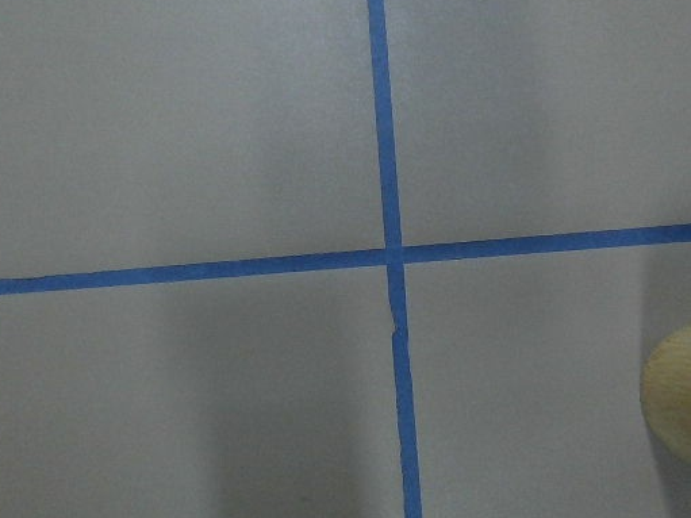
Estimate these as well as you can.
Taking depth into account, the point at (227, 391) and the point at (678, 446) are ten inches apart.
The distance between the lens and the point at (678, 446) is thirteen inches.
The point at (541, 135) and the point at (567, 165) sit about one inch from each other.
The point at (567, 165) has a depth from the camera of fourteen inches.
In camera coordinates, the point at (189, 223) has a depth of fifteen inches.
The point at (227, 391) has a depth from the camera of fifteen inches.
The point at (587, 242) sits fourteen inches from the camera.
